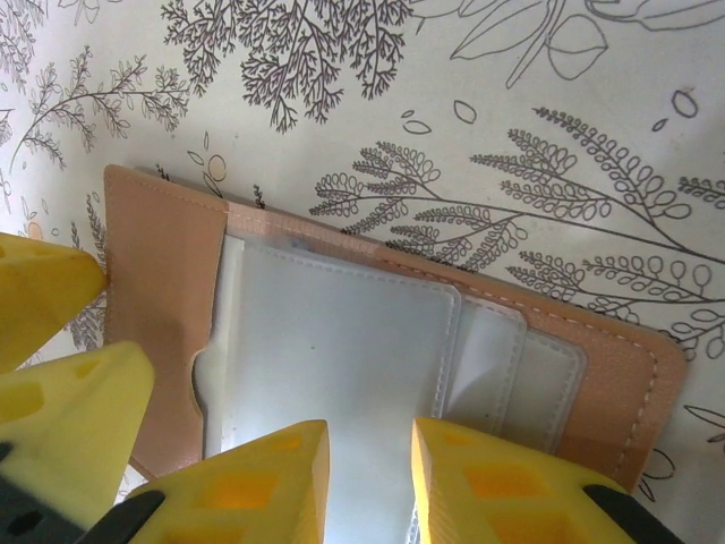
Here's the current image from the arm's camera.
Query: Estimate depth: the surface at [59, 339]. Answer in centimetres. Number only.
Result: 19.6
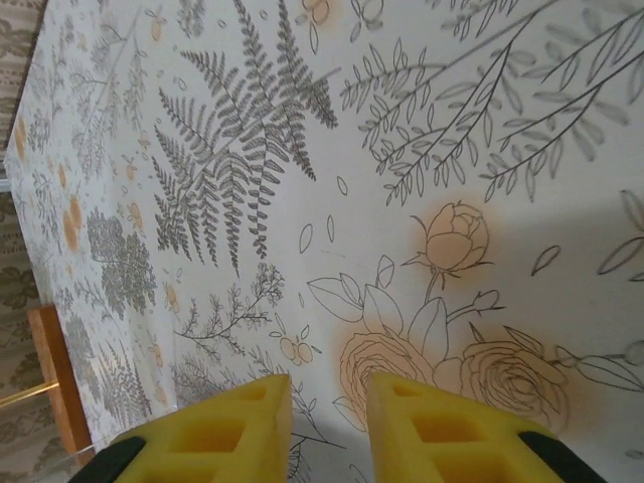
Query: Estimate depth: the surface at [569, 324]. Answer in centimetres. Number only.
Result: 8.5
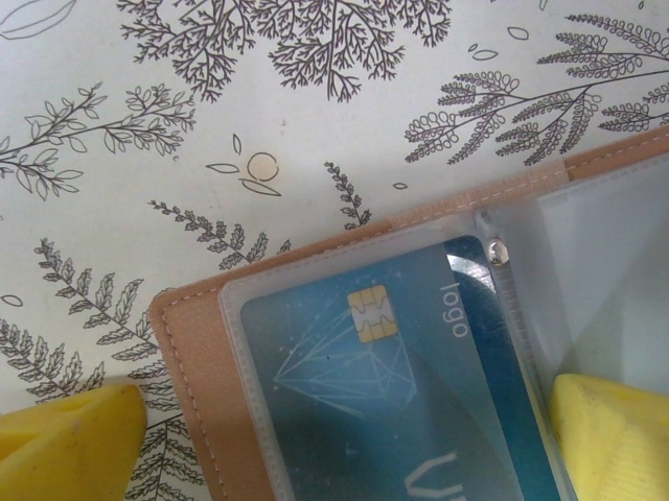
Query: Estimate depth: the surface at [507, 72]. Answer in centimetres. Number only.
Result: 10.1
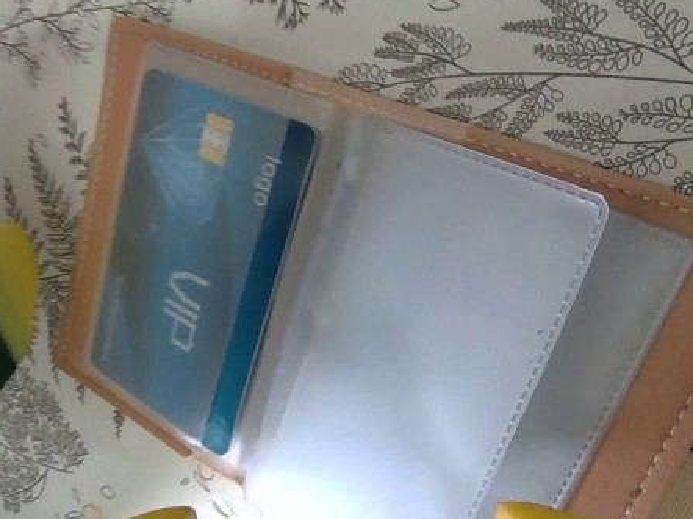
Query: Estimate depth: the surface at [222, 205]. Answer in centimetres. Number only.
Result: 15.4
